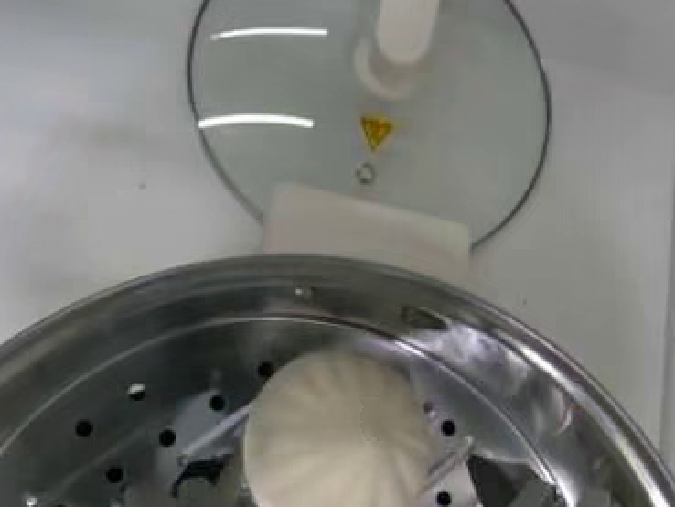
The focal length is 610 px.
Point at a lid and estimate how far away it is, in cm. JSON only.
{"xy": [288, 152], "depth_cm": 45.2}
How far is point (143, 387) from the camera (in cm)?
25.0
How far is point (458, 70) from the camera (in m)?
0.492
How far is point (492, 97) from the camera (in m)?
0.493
